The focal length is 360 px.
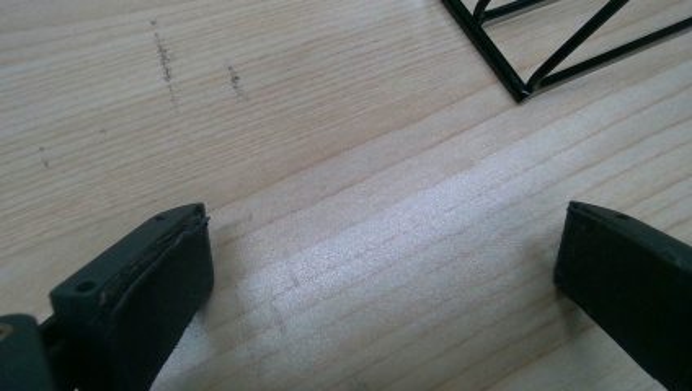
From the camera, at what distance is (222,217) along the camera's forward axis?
0.347 ft

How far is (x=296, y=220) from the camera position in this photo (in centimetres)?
10.5

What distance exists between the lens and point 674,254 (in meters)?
0.060

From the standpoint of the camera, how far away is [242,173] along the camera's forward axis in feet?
0.363

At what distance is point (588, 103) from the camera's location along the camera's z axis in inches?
4.62

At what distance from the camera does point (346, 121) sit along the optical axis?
0.382ft

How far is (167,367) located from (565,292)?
0.107m

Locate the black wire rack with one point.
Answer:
(508,72)

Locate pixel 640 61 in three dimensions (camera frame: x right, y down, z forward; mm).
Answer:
(103, -47, 123)

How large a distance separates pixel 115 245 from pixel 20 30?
122 millimetres

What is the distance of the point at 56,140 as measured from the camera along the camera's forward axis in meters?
0.114

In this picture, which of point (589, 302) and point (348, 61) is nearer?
point (589, 302)

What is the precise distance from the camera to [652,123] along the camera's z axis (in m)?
0.114

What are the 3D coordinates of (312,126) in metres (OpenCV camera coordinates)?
(-0.011, -0.023, 0.116)

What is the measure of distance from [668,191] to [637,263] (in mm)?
61

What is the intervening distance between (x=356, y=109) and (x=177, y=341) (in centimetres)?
8.4

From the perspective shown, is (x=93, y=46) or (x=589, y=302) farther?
(x=93, y=46)
